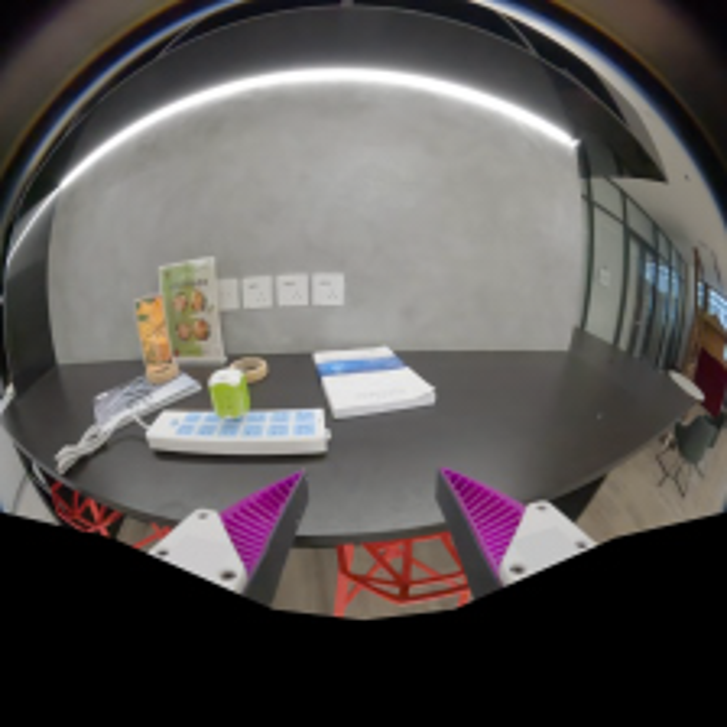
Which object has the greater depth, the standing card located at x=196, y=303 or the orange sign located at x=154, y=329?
standing card
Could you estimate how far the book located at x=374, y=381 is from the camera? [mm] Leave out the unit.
630
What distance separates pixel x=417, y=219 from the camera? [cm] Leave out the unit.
72.8
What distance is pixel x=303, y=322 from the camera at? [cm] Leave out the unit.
80.1
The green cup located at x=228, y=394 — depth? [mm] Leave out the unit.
407
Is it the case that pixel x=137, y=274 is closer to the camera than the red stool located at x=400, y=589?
no
